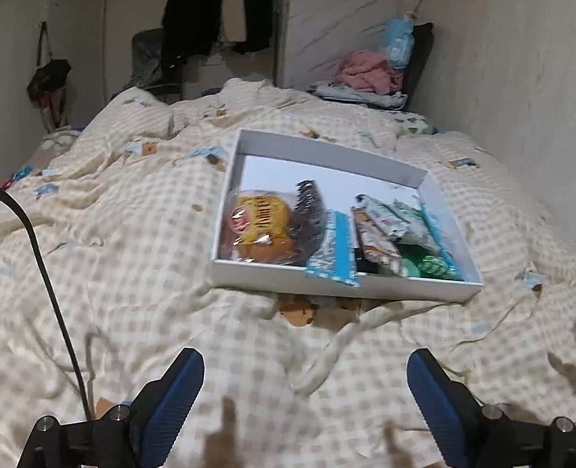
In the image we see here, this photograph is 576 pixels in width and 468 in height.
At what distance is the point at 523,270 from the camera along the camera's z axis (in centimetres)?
24.6

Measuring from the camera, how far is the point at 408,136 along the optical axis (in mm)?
698

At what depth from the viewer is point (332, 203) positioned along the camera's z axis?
32.3 centimetres

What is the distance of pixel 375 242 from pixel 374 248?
1.2 centimetres

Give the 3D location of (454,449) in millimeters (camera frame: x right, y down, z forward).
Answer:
(46, 58, 54)

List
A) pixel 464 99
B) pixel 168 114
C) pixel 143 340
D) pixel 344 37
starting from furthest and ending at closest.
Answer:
pixel 344 37
pixel 464 99
pixel 168 114
pixel 143 340

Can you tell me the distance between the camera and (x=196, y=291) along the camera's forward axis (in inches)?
8.03

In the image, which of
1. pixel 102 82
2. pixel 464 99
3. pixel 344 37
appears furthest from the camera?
pixel 102 82

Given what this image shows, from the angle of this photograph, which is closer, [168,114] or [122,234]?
[122,234]

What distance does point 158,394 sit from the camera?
0.073m

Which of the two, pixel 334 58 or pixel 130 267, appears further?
pixel 334 58

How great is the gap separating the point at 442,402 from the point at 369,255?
0.153m

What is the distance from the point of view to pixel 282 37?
62.38 inches

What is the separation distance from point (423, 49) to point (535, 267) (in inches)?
52.48

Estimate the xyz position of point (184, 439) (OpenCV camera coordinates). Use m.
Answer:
(-0.057, 0.105, 0.118)

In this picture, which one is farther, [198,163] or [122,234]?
[198,163]

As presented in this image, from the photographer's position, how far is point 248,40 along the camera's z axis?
1.588m

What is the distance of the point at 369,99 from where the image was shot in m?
1.159

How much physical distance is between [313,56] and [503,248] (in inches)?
69.16

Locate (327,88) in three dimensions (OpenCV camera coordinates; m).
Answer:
(0.166, -0.662, 1.189)

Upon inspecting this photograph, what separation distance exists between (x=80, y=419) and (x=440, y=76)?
1506 millimetres

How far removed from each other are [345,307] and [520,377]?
18.0cm

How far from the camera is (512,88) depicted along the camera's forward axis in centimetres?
64.1
